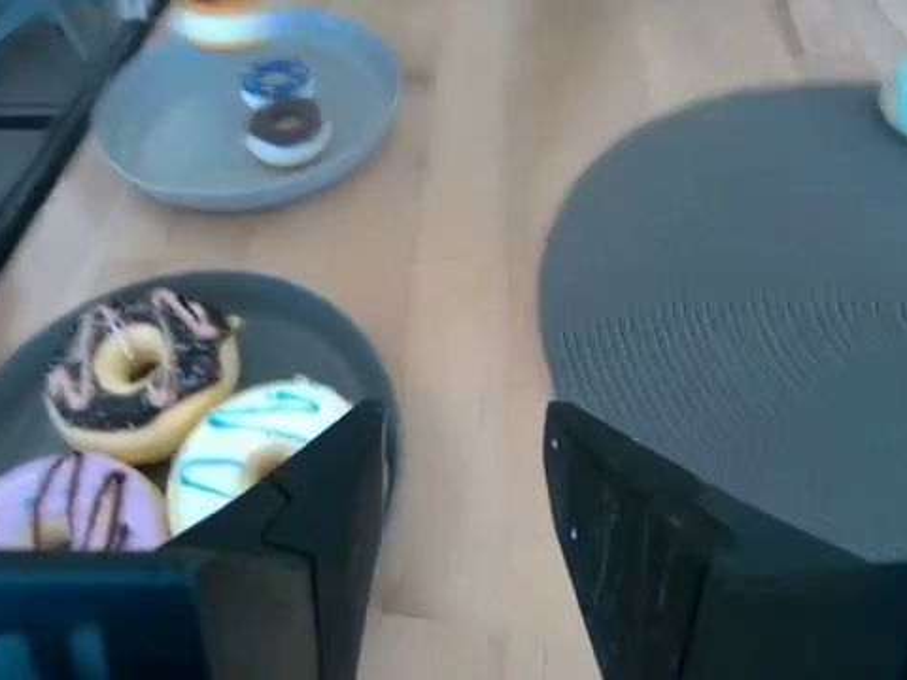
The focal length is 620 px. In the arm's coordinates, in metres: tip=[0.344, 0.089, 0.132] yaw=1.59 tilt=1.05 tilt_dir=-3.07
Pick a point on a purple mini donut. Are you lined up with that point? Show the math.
Purple mini donut: pixel (274, 82)
Going straight down, the gripper lands at: (473, 640)
Offset right in the image: about -0.105 m
Offset up in the image: about 0.314 m
Image right, in the arm's axes = (cos(yaw), sin(yaw)) = (cos(1.59), sin(1.59)) = (-0.019, 1.000)
Image up, in the arm's axes = (-sin(yaw), cos(yaw)) = (-1.000, -0.019)
Move = offset right * image right + offset up * image up = -0.105 * (-0.019, 1.000) + 0.314 * (-1.000, -0.019) = (-0.312, -0.111) m
Target = tip + move = (0.344, 0.089) + (-0.312, -0.111) = (0.032, -0.022) m
Length of the move = sqrt((-0.312)^2 + (-0.111)^2) = 0.331 m
Lined up (within 0.02 m)? 0.331 >= 0.02, so no
